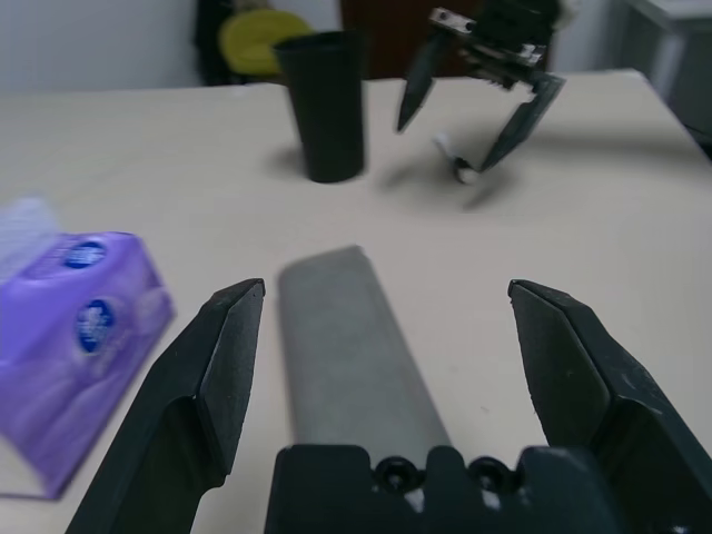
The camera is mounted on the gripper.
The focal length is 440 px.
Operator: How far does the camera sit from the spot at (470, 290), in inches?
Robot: About 11 in.
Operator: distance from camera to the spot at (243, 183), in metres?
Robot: Somewhere near 0.44 m.
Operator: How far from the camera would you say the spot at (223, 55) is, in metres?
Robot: Its depth is about 2.11 m.
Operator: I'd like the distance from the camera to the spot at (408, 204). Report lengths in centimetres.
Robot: 36 cm from the camera.
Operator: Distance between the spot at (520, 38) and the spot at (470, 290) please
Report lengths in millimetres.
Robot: 185 mm
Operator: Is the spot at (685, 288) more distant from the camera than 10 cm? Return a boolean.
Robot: True
